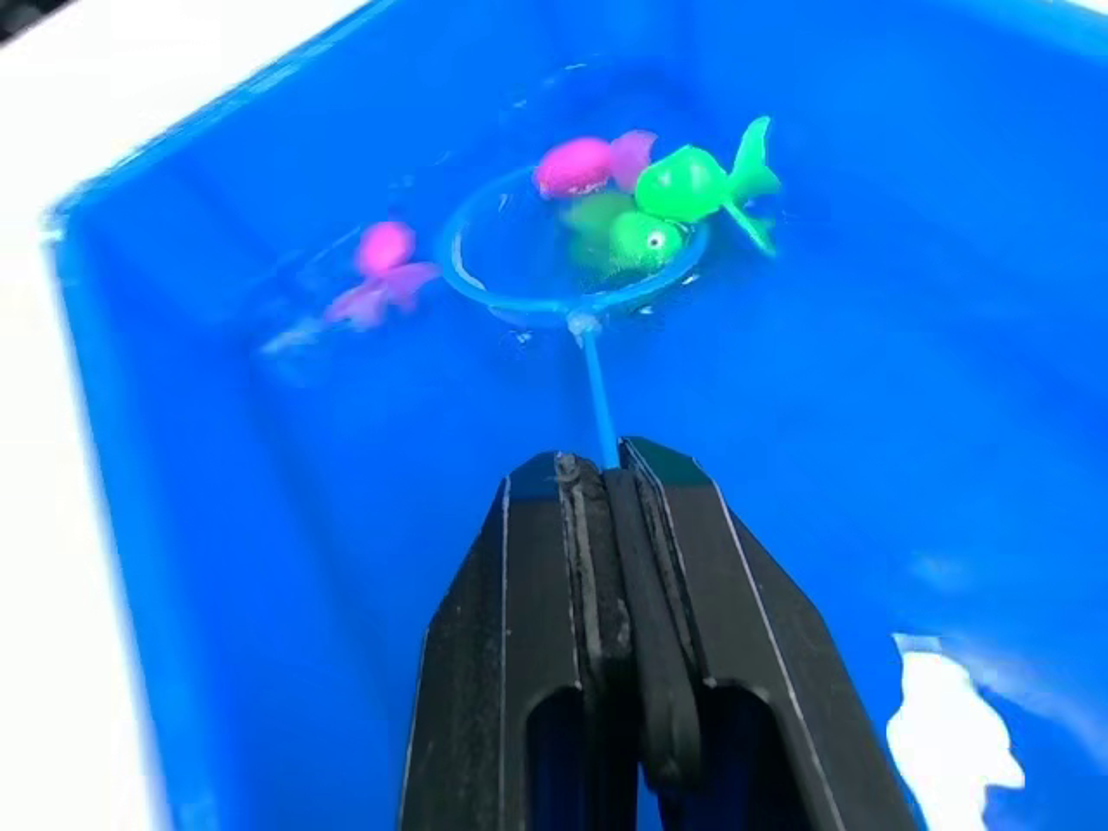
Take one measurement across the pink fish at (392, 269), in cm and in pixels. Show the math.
True span ≈ 3.5 cm
Endpoints: (365, 327), (411, 232)
Span in the image = √((411 - 365)² + (327 - 232)²) = 106 px
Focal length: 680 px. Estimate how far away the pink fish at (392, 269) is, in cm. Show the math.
Depth = focal length × true span / span in the image = 680 × 3.5 / 106 = 22.5 cm
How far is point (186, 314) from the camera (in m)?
0.20
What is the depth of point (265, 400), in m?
0.20
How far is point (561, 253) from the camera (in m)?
0.18
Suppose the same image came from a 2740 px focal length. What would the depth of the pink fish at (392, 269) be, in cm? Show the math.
Depth = focal length × true span / span in the image = 2740 × 3.5 / 106 = 90.5 cm
